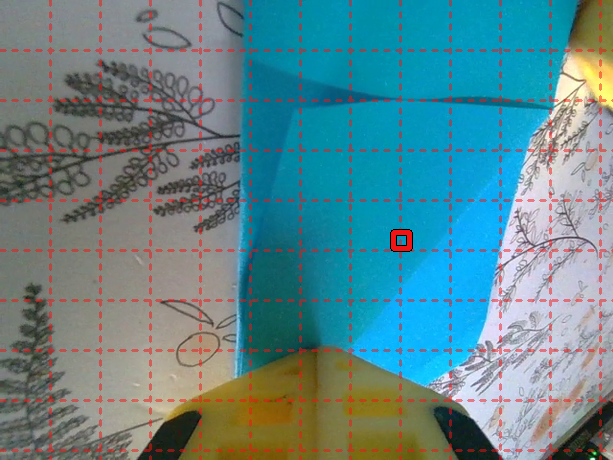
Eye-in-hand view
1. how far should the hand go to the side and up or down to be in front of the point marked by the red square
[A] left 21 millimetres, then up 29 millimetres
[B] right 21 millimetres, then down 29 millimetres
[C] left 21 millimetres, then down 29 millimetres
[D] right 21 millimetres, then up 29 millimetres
[D] right 21 millimetres, then up 29 millimetres
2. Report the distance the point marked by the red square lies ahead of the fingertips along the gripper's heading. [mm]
14 millimetres.
